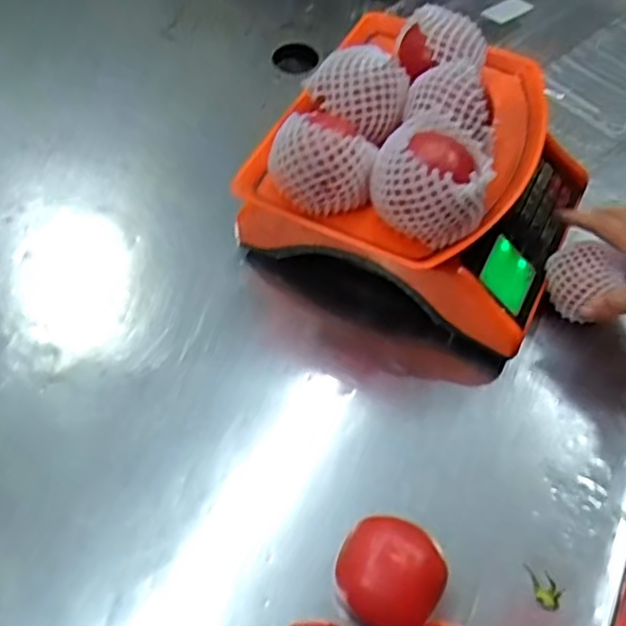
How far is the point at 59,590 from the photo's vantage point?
1.680ft

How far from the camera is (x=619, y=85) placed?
2.750 ft

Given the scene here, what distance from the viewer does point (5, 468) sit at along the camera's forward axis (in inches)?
22.14

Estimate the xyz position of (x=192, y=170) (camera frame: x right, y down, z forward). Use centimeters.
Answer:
(-13.5, -15.9, 75.2)

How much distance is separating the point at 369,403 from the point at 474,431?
0.094m

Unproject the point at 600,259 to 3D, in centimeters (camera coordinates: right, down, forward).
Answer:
(26.2, -4.8, 60.5)

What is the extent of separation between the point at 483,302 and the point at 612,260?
12.5 centimetres

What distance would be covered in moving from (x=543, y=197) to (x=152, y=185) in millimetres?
416

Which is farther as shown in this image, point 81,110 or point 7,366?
point 81,110

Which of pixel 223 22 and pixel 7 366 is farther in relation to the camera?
pixel 223 22

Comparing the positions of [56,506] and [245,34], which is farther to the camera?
[245,34]

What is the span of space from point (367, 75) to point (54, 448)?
0.410 meters

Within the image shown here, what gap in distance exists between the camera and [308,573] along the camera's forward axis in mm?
517

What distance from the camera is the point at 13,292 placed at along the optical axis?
0.658 metres

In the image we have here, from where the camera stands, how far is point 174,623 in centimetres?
49.6

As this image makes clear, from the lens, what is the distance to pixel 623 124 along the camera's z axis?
0.739 meters

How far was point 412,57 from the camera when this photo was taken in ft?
2.078

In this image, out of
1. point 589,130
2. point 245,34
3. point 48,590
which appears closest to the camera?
point 48,590

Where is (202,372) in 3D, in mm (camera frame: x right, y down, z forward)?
(-102, 55, 612)

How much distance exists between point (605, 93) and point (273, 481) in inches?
25.05

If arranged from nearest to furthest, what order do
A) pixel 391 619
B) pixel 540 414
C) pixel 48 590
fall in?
pixel 391 619, pixel 48 590, pixel 540 414

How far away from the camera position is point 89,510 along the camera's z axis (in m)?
0.544

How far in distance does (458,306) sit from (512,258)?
0.079m
